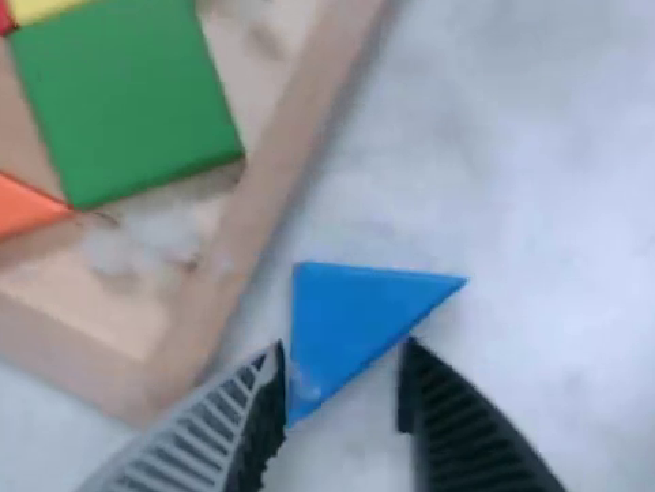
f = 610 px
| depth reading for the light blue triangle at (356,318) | 113 mm |
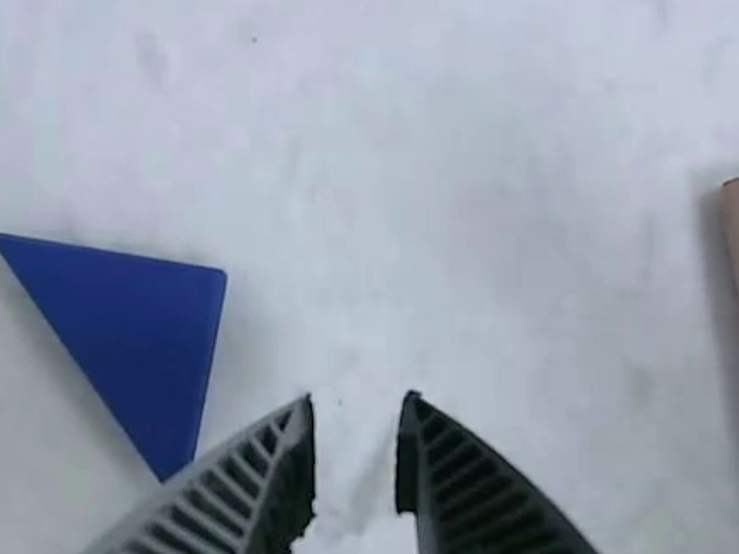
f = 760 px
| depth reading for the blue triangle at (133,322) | 147 mm |
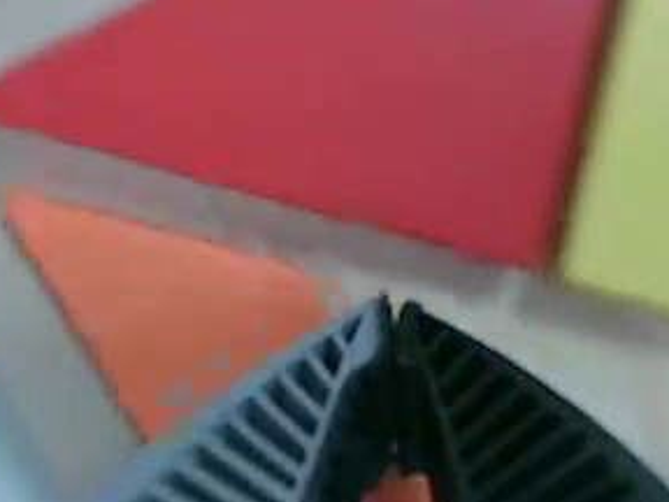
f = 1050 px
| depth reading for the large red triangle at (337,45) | 122 mm |
